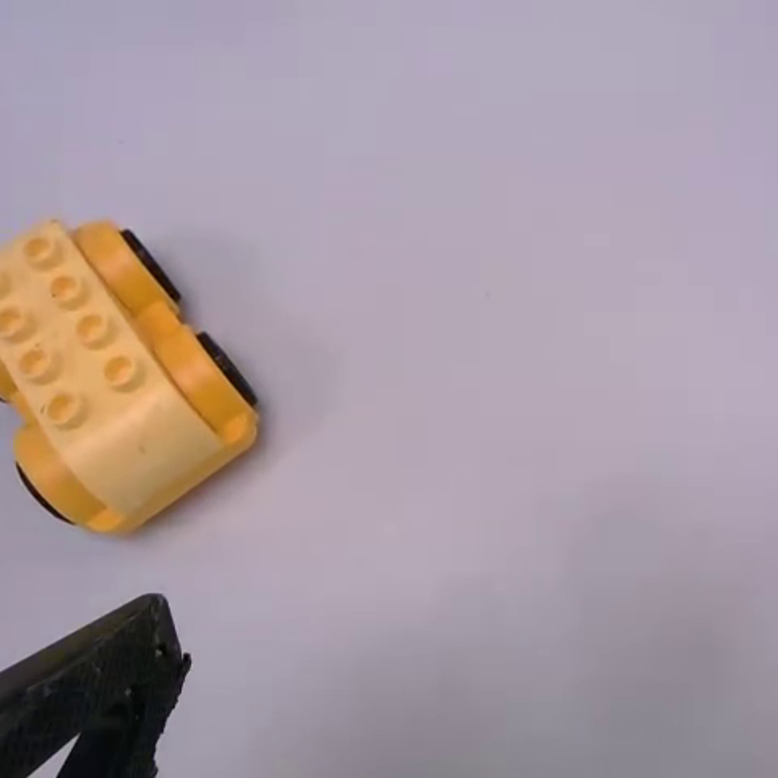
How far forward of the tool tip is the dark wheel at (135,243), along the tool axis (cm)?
12.1
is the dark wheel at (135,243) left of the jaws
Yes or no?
Yes.
